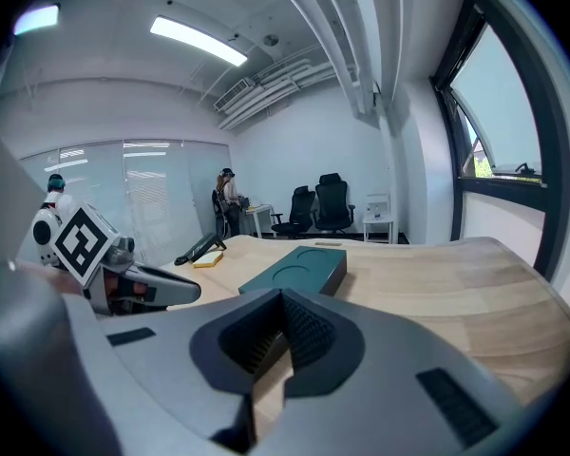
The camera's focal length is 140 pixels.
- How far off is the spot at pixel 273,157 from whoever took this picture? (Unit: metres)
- It's 2.786 m away.
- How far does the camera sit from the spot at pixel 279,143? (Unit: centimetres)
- 263.4 cm.
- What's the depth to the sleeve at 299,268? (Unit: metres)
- Approximately 0.329 m.
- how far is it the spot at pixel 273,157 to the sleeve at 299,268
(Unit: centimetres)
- I get 293.2 cm.
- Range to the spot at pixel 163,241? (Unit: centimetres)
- Close to 215.4 cm.
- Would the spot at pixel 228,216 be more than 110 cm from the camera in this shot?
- Yes
